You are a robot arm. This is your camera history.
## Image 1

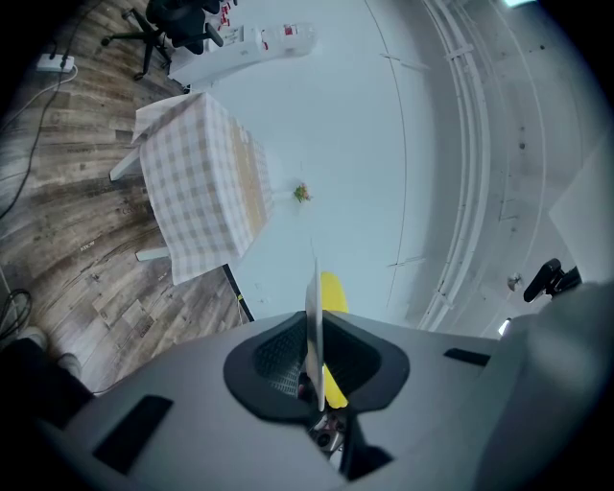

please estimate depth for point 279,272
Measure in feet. 5.4
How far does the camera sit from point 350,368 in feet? 0.2
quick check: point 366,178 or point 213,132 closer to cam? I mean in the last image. point 213,132
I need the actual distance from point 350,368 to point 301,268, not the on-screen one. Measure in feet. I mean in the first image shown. 5.3
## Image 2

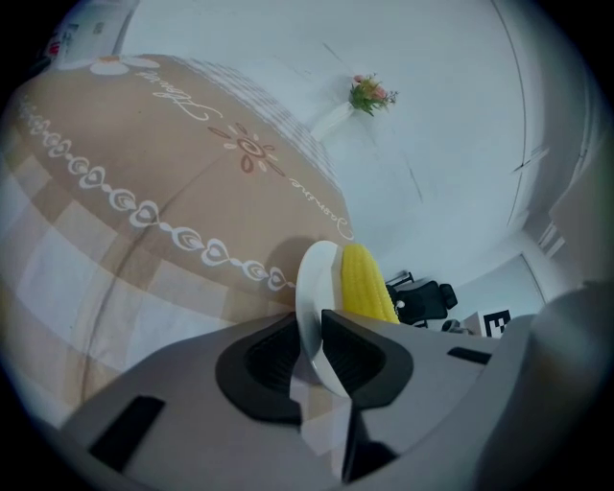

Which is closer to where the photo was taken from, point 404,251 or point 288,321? point 288,321
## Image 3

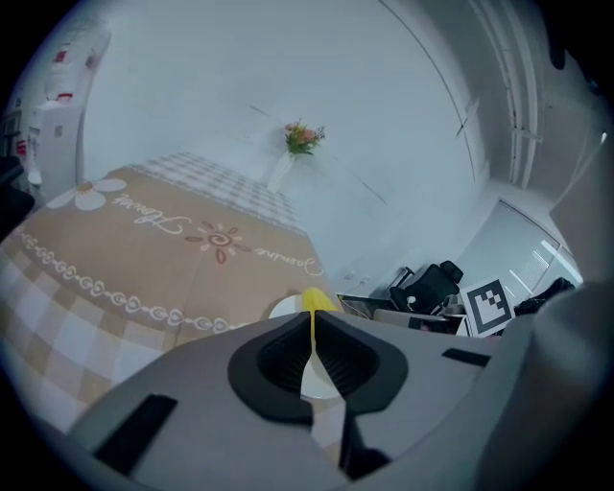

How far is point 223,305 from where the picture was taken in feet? 0.5
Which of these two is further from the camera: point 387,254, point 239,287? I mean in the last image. point 387,254
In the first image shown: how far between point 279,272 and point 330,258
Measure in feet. 2.0
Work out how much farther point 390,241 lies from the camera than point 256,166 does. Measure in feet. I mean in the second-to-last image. 3.2
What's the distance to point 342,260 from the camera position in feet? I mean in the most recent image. 4.0
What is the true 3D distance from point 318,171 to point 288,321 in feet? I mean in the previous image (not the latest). 1.1
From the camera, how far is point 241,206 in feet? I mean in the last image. 1.3
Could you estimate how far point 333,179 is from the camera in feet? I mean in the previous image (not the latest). 1.4
